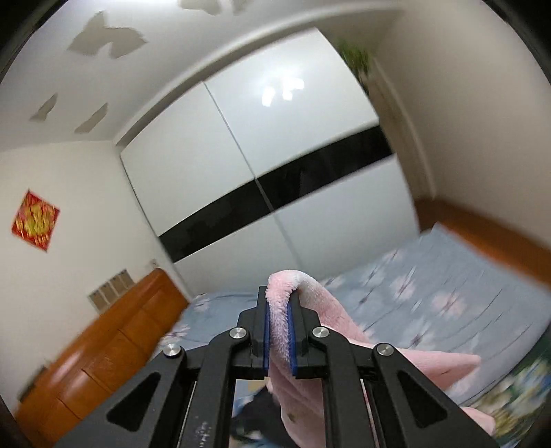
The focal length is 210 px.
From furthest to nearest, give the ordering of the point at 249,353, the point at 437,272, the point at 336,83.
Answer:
1. the point at 336,83
2. the point at 437,272
3. the point at 249,353

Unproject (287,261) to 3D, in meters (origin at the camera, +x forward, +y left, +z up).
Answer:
(1.536, -0.089, -0.179)

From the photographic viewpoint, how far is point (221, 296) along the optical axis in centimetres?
142.4

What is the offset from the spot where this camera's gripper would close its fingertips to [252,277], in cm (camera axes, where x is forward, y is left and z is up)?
(149.2, 17.7, -27.7)

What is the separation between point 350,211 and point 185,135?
52.17 inches

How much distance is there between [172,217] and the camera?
63.05 inches

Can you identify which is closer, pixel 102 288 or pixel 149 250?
pixel 102 288

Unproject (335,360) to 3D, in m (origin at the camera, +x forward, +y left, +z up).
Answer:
(0.062, -0.021, -0.042)

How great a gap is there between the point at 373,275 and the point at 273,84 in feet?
4.626

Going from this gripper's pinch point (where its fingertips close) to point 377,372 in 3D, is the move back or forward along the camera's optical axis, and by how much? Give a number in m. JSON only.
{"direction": "back", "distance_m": 0.071}

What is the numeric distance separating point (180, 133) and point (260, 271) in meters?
1.239

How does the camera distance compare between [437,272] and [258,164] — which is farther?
[258,164]

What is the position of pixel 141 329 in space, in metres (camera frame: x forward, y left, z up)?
(1.064, 0.853, -0.591)

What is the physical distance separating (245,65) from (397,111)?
219.3 cm

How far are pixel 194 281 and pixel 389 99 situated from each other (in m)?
3.256

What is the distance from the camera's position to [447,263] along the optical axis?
2.679 feet

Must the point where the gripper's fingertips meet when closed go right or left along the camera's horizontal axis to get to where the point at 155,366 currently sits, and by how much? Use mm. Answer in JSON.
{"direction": "left", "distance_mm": 44}

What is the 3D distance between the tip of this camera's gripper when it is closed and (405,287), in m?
1.018

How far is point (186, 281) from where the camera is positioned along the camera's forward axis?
5.739ft

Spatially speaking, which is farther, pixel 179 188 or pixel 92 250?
pixel 179 188

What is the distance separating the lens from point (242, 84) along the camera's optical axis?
1222 millimetres

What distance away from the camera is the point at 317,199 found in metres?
1.378

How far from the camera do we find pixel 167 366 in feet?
0.189

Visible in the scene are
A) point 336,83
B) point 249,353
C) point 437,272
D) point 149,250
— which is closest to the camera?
point 249,353

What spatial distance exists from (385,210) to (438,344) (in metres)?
0.999

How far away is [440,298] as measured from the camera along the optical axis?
68.1 centimetres

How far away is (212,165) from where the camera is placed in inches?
56.29
